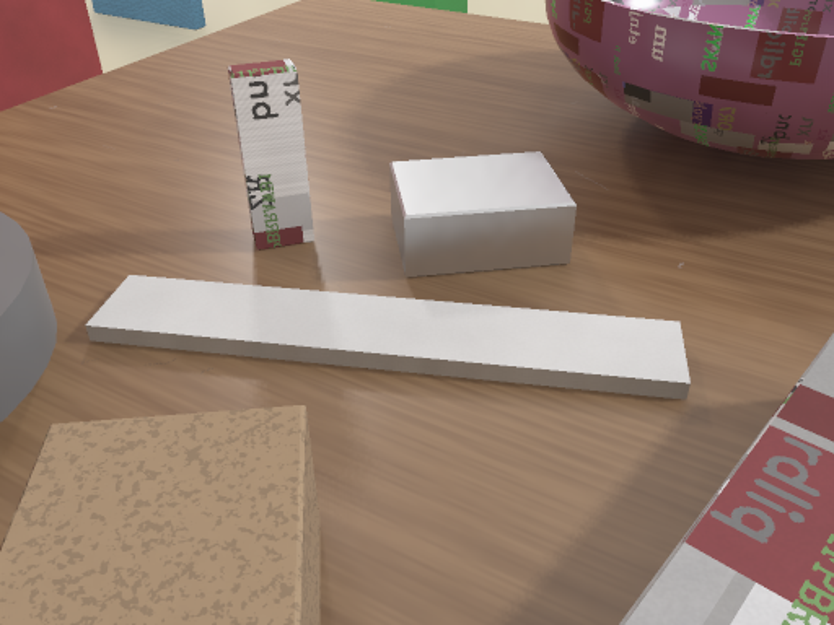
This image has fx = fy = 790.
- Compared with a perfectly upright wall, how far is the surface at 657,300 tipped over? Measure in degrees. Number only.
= 90
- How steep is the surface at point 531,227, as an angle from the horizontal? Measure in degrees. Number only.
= 90
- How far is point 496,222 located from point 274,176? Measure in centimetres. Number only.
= 7
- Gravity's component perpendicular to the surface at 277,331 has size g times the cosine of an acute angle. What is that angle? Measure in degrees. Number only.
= 0
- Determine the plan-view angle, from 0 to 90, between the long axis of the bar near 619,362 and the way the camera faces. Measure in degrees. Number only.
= 80
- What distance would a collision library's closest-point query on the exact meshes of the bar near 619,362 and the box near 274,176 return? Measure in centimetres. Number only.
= 3
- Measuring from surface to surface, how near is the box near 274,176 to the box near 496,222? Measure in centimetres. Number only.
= 3
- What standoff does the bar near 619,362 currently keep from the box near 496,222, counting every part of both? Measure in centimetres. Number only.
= 2
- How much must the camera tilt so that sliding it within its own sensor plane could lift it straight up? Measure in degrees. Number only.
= 35
